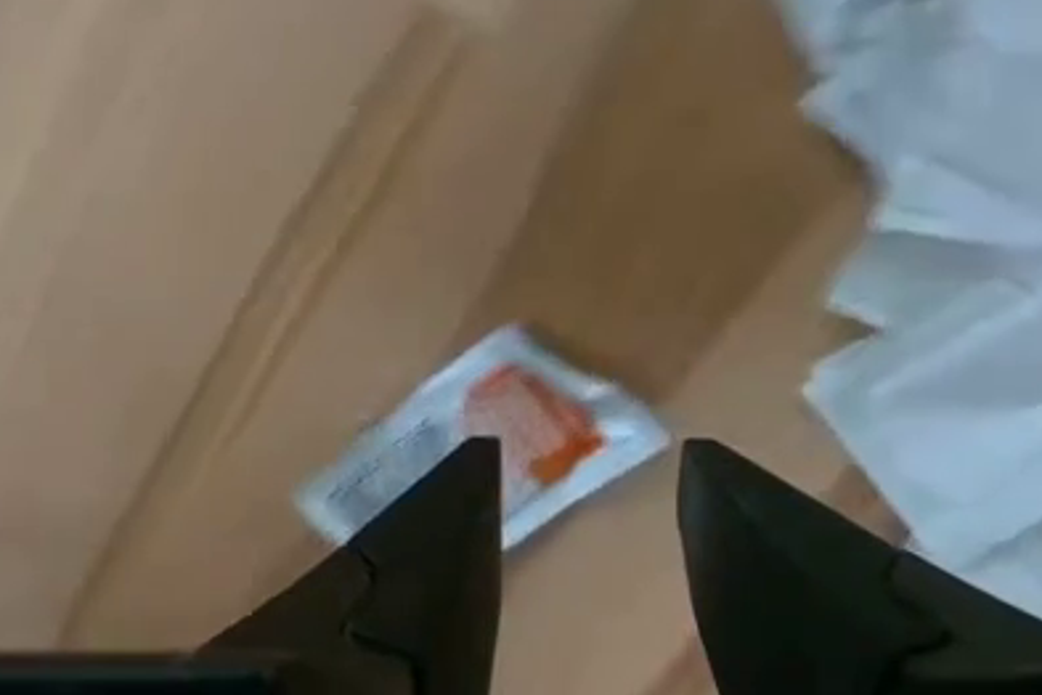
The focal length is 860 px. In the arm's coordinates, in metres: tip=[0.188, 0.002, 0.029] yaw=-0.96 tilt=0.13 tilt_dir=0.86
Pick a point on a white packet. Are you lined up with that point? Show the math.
White packet: pixel (579, 433)
Where the gripper would land: (581, 403)
Error right in the image ~ -0.001 m
Error up in the image ~ -0.005 m
Image right, in the arm's axes = (cos(yaw), sin(yaw)) = (cos(-0.96), sin(-0.96)) = (0.574, -0.819)
Image up, in the arm's axes = (-sin(yaw), cos(yaw)) = (0.819, 0.574)
Move = error right * image right + error up * image up = -0.001 * (0.574, -0.819) + (-0.005) * (0.819, 0.574) = (-0.005, -0.002) m
Target = tip + move = (0.188, 0.002) + (-0.005, -0.002) = (0.183, 0.000) m
Distance to move = sqrt((-0.005)**2 + (-0.002)**2) = 0.005 m
Lined up (within 0.02 m)? 0.005 < 0.02, so yes
